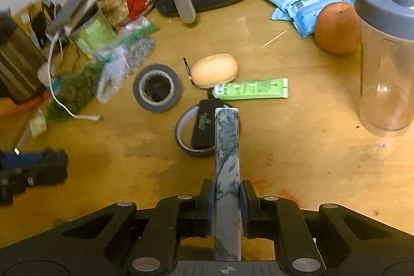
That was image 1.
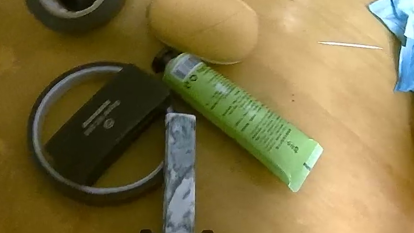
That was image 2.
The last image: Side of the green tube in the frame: right.
